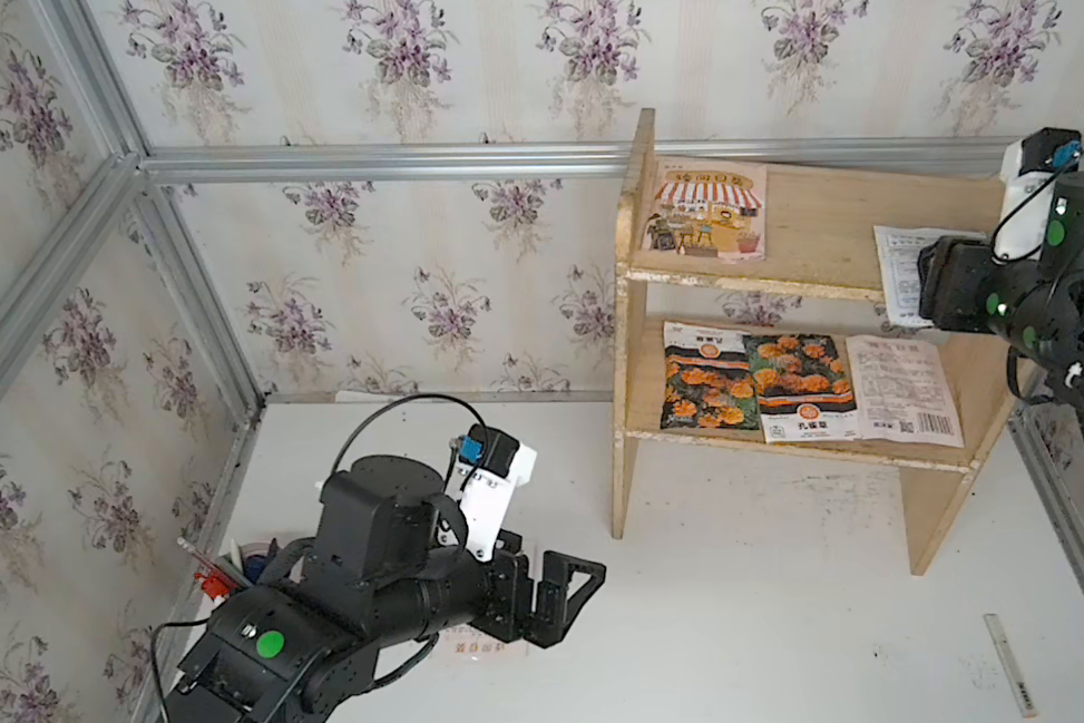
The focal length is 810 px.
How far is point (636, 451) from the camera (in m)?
1.167
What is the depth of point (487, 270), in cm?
110.9
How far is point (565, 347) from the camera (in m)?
1.202
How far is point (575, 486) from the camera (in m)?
1.121
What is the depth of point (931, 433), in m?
0.894
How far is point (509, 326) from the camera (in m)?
1.173
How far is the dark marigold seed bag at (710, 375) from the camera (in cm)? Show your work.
Edge pixels: (662, 375), (758, 375)
Actual size ≈ 11.4 cm
Size in the image = 758 - 662 = 96 px
Distance from the camera = focal length × actual size / size in the image = 810 × 11.4 / 96 = 96.2 cm
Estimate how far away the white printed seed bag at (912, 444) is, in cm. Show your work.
Edge pixels: (861, 440), (964, 448)
Actual size ≈ 11.2 cm
Size in the image = √((964 - 861)² + (448 - 440)²) = 103 px
Distance from the camera = focal length × actual size / size in the image = 810 × 11.2 / 103 = 88.1 cm
